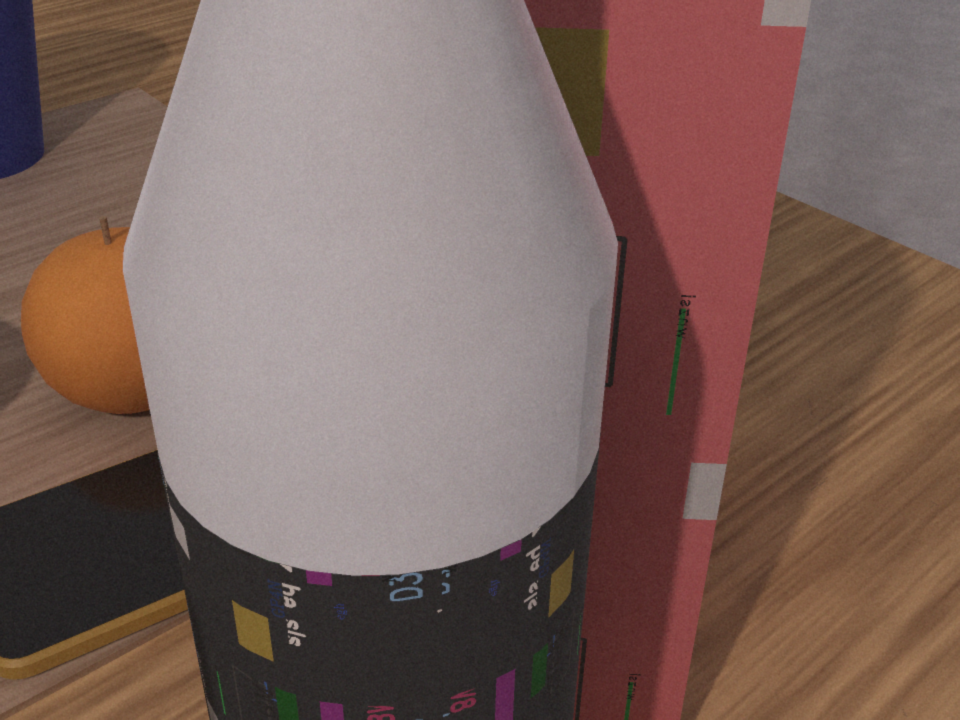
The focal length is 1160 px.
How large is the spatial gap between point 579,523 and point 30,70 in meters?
0.484

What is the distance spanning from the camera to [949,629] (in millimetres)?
360

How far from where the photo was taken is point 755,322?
49.8cm

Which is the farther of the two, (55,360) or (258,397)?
(55,360)

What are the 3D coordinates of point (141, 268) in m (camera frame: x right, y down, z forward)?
(-0.048, -0.013, 0.164)

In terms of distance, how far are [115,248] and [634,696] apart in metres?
0.235

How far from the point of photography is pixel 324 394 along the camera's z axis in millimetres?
152

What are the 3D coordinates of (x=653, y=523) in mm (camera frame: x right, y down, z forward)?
(40, 38, 267)

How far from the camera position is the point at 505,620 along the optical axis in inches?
7.35

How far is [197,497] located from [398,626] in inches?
1.43

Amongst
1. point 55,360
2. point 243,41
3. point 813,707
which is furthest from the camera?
point 55,360

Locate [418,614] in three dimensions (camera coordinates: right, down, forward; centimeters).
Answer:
(-0.9, 3.9, 17.7)

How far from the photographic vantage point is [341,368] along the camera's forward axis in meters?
0.150

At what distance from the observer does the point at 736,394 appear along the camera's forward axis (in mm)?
244

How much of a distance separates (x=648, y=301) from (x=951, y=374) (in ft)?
0.934

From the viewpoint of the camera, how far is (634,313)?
23.4 centimetres

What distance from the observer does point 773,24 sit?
19.8 centimetres

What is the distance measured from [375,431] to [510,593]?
0.044 meters

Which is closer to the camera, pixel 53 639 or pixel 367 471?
pixel 367 471

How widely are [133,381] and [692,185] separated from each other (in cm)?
25.0

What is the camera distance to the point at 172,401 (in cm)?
16.8

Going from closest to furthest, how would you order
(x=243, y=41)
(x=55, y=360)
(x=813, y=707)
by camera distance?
(x=243, y=41) < (x=813, y=707) < (x=55, y=360)
